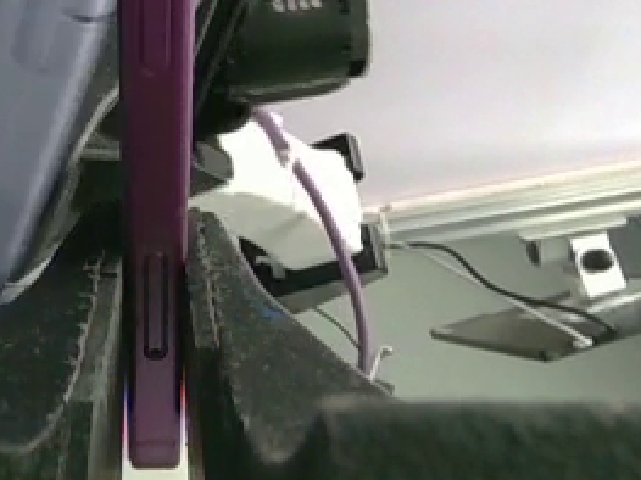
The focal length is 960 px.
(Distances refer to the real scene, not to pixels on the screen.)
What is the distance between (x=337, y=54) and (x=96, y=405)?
0.263m

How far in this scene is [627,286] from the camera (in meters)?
0.913

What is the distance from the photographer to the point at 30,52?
92mm

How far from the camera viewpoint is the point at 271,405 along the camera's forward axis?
0.251 ft

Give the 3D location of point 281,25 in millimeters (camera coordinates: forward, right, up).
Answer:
(324, -13, 73)

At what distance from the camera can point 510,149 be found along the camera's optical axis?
2.962 feet

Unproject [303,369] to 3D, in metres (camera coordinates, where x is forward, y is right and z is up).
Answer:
(0.087, -0.002, -0.011)

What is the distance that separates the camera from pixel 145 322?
12.1 cm

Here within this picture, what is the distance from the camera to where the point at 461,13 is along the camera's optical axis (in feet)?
2.629

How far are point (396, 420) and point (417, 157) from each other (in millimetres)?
855

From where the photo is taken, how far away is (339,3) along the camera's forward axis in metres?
0.327

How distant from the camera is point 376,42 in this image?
796 mm

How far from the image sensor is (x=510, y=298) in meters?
0.744

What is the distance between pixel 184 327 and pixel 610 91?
82.2 cm

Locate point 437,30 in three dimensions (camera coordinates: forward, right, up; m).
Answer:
(0.806, 0.097, 0.175)

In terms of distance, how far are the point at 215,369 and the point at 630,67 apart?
2.778 feet
